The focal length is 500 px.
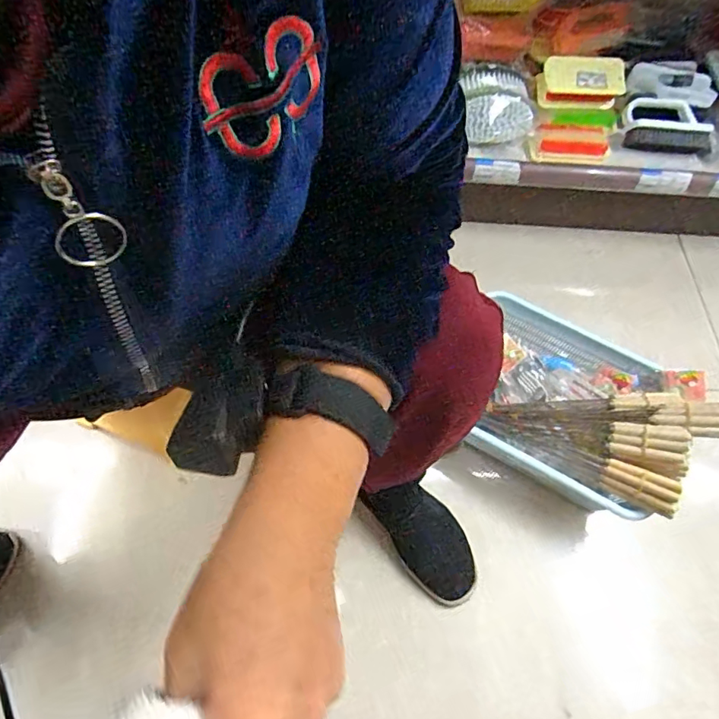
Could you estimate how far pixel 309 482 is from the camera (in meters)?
0.222

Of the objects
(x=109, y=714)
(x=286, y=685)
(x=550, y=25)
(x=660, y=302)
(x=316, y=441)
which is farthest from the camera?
(x=660, y=302)

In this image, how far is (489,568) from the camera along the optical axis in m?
0.716

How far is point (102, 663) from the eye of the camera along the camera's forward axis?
24.91 inches

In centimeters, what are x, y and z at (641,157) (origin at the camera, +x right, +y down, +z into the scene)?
(50.1, -35.8, 88.4)

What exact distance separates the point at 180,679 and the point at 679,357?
1.059m

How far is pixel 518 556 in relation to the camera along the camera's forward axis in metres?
0.723

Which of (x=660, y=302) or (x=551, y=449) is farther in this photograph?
(x=660, y=302)

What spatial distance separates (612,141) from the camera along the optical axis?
35.40 inches

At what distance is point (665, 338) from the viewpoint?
39.52 inches

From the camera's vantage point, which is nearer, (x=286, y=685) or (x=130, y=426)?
(x=286, y=685)

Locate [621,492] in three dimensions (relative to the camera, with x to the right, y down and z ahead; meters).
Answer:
(0.337, 0.171, 0.642)

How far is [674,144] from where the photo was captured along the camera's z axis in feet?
2.925

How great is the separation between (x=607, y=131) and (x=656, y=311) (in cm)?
37.4

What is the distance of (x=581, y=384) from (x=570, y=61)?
559mm

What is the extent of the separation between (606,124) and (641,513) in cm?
68.4

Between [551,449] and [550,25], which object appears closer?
[551,449]

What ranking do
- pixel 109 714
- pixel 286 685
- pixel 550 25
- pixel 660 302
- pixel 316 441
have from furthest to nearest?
pixel 660 302 > pixel 550 25 > pixel 109 714 > pixel 316 441 > pixel 286 685

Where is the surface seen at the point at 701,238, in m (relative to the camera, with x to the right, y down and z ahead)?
(0.667, -0.236, 0.971)

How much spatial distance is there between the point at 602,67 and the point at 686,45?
0.201 m

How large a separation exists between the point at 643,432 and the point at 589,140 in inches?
22.71

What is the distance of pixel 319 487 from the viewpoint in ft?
0.732

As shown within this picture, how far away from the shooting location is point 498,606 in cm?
69.4
